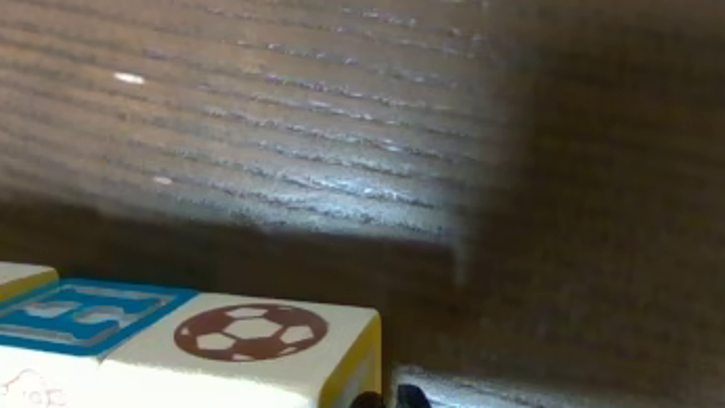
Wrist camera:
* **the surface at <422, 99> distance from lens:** 10.0 cm
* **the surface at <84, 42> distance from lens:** 11.4 cm
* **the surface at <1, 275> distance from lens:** 11.3 cm
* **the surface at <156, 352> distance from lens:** 8.8 cm
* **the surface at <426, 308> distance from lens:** 10.5 cm
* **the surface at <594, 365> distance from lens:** 10.0 cm
